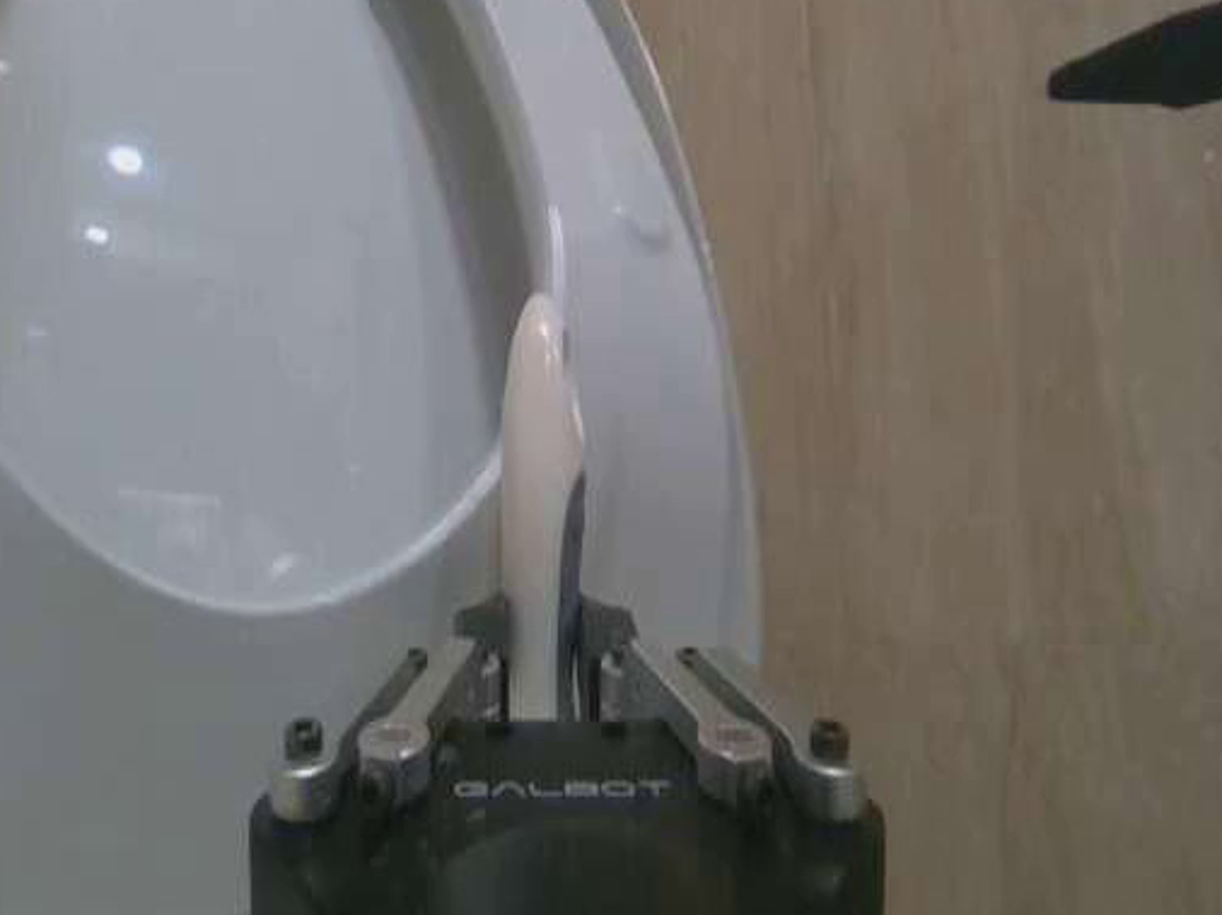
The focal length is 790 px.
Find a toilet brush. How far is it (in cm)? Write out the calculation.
Pixel: (537, 445)
Edges: (500, 506), (580, 508)
Size in the image = √((580 - 500)² + (508 - 506)²) = 80 px
True size ≈ 1.9 cm
Distance from the camera = focal length × true size / size in the image = 790 × 1.9 / 80 = 18.8 cm
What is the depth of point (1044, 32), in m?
0.555
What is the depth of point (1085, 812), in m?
0.477
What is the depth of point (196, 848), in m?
0.183
